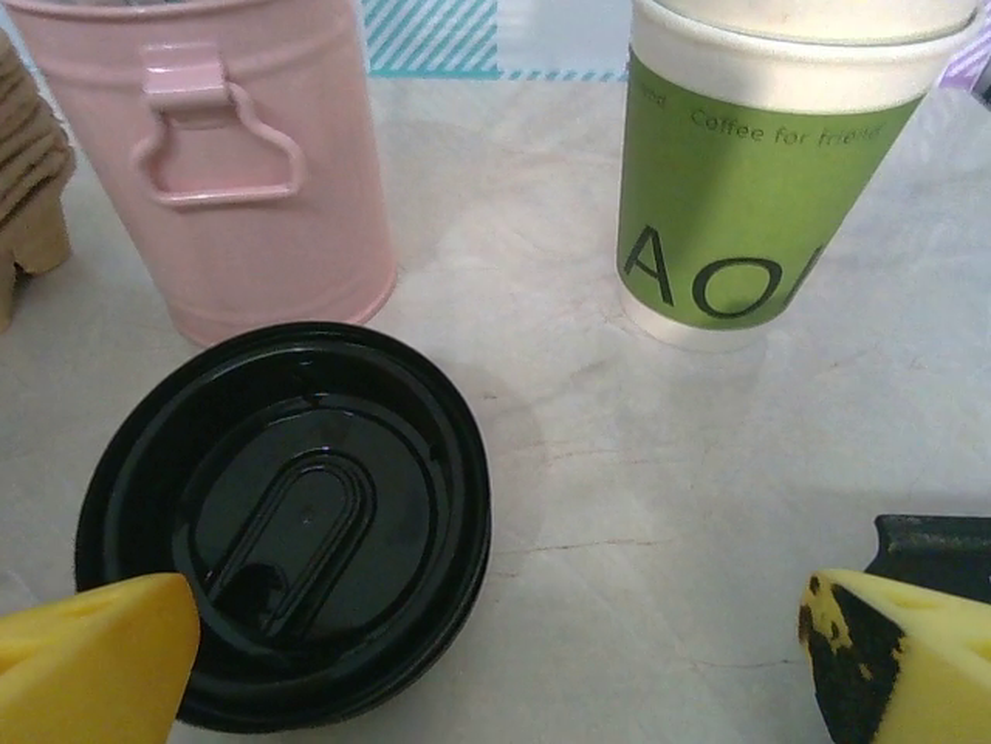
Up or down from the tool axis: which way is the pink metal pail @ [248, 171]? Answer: up
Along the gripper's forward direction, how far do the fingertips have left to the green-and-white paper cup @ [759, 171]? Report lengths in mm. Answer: 101 mm
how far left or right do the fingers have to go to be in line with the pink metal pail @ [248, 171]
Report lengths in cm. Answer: 6.9 cm left
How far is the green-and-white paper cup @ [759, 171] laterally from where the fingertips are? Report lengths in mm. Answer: 70 mm right
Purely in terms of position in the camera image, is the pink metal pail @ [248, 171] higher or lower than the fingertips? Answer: higher
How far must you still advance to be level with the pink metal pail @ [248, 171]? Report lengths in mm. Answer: 109 mm
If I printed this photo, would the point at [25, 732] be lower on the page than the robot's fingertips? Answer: yes
